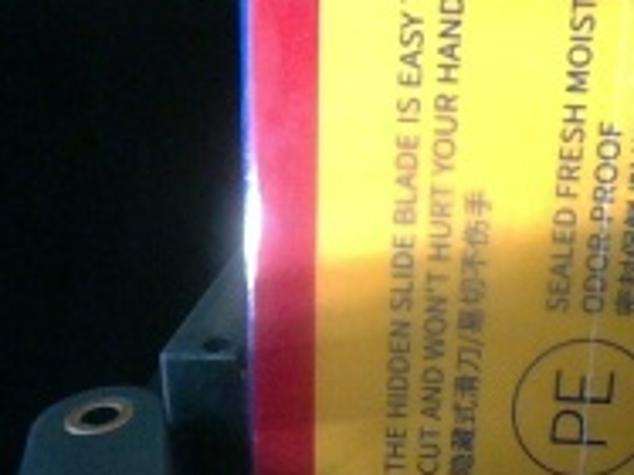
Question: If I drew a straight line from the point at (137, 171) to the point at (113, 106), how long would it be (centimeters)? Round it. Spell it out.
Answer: eight centimetres

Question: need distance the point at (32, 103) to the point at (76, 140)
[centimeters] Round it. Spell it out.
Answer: six centimetres

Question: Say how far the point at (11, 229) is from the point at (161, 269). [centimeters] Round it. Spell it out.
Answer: nineteen centimetres

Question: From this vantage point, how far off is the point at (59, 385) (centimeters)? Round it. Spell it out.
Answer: ninety-one centimetres

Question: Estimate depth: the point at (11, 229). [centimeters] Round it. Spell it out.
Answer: eighty-five centimetres

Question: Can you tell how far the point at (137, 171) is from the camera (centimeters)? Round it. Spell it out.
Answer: ninety-four centimetres

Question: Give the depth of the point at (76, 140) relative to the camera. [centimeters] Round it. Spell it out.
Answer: eighty-nine centimetres

